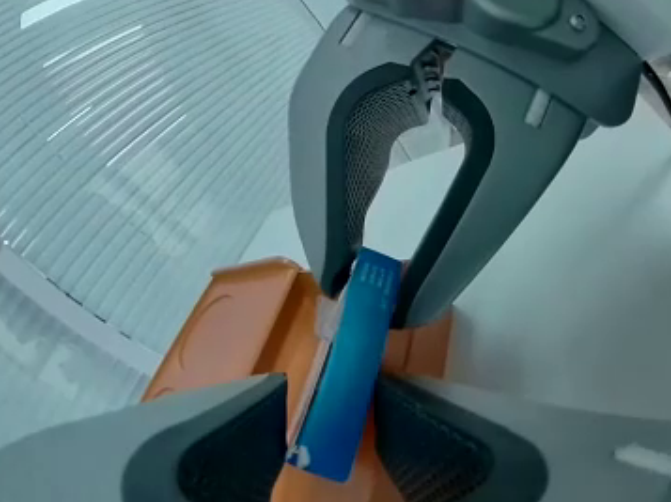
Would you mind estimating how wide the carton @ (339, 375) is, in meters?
0.015 m
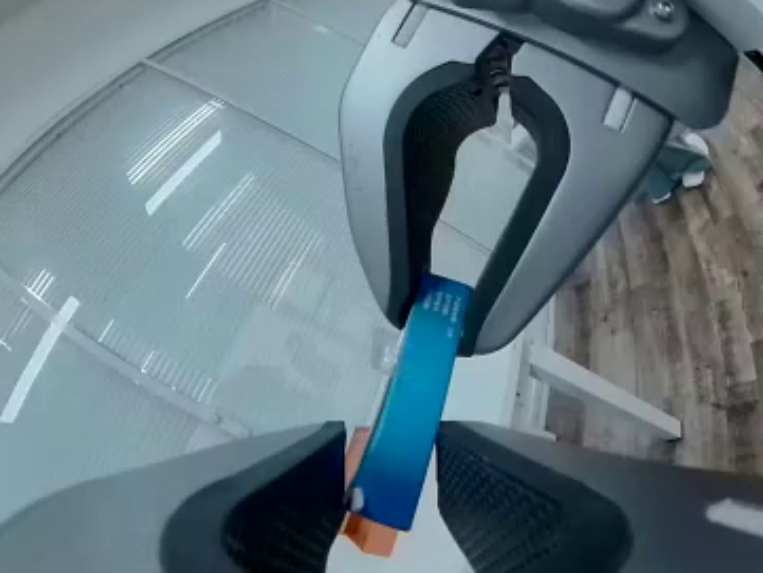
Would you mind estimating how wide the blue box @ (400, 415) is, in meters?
0.019 m
